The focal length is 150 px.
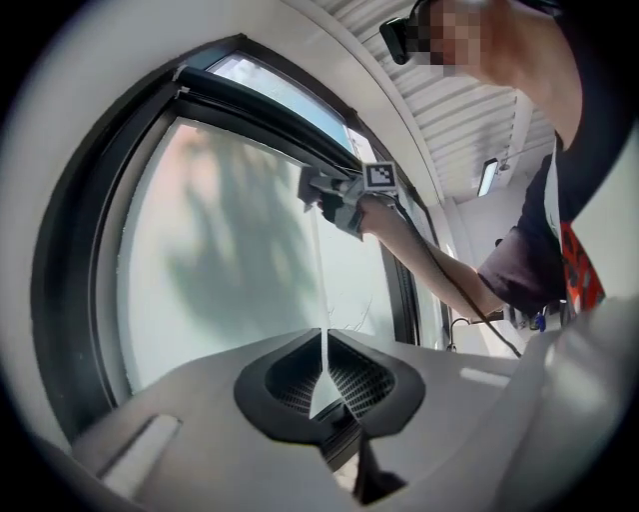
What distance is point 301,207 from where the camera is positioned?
15.85 inches

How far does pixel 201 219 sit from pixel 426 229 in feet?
8.457

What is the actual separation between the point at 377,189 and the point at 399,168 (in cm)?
192.3

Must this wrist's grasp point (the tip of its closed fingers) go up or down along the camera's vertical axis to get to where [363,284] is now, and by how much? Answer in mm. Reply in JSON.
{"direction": "down", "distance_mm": 53}

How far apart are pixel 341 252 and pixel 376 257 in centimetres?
23.5

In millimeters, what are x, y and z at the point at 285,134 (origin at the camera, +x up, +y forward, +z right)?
(304, 319, -90)

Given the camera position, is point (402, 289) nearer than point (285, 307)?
No

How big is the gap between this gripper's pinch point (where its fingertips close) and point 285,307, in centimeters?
21.5

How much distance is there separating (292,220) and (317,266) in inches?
5.27

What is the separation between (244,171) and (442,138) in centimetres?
236.3

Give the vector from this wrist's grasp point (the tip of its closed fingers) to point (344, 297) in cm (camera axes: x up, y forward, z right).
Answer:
(-7.4, 32.1, 6.3)

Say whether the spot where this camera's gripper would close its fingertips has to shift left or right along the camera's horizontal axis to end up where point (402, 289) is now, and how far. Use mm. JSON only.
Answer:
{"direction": "right", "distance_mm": 346}

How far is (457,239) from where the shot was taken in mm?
2493

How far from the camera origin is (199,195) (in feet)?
0.756

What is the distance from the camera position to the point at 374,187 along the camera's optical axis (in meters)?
0.256

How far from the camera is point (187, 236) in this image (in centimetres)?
20.6

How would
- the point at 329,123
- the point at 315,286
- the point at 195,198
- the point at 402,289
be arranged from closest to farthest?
the point at 195,198, the point at 315,286, the point at 402,289, the point at 329,123

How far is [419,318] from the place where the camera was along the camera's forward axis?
579 mm

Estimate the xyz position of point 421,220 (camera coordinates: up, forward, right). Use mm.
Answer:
(496, 1949, 1484)

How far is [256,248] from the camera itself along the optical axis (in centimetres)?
29.0

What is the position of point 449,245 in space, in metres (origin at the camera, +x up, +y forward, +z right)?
(0.174, 2.453, 2.556)

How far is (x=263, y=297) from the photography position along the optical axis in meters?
0.275

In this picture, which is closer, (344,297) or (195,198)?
(195,198)

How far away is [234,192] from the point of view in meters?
0.281

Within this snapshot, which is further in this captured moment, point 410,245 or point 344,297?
point 344,297

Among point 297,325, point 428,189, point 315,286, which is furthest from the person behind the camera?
point 428,189

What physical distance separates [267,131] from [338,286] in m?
0.452
